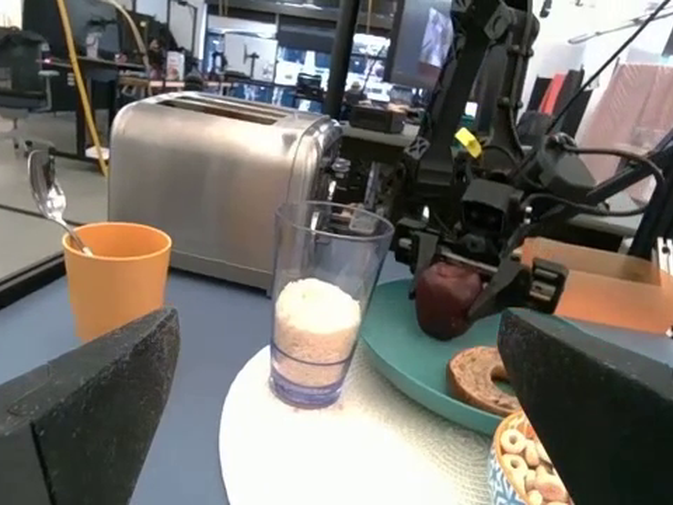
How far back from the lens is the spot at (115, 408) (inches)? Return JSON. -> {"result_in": 2.9}
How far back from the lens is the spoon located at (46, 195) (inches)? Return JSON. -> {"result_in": 12.6}
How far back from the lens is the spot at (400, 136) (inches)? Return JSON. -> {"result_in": 44.5}
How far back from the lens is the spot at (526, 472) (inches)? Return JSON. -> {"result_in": 10.7}
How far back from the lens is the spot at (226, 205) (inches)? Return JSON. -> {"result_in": 19.8}
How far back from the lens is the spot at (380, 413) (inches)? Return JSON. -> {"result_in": 14.9}
